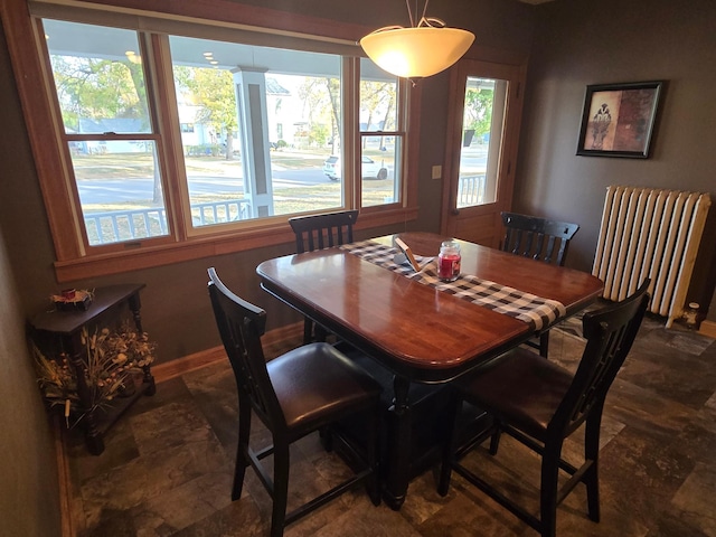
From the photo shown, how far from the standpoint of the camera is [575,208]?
3.74 meters

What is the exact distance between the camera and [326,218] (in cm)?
252

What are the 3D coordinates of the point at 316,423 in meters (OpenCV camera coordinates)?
(-0.15, 0.54, 1.41)

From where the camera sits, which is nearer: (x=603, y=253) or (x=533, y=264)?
(x=533, y=264)

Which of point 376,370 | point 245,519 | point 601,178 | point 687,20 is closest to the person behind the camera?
point 245,519

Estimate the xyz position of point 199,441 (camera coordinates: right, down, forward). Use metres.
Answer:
(-0.79, 0.86, 2.00)

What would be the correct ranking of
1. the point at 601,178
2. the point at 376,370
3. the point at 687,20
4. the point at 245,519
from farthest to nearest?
the point at 601,178 > the point at 687,20 > the point at 376,370 > the point at 245,519

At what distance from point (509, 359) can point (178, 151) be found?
6.75 ft

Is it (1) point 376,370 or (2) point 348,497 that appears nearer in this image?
(2) point 348,497

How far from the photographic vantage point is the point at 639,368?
2590mm

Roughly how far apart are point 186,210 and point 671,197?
3389mm

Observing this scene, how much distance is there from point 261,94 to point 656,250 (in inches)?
127

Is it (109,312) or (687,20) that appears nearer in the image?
(109,312)

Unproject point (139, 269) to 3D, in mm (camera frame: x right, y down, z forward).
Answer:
(-1238, 3, 2281)

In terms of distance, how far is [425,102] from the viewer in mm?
3297

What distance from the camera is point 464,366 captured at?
4.19 ft

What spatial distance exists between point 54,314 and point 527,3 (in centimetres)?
427

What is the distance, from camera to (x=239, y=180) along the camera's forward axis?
299 centimetres

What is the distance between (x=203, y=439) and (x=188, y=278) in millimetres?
950

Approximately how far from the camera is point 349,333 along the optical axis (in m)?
1.45

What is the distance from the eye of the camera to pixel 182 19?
209 centimetres

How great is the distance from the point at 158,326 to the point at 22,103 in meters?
1.28

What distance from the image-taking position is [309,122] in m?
3.00
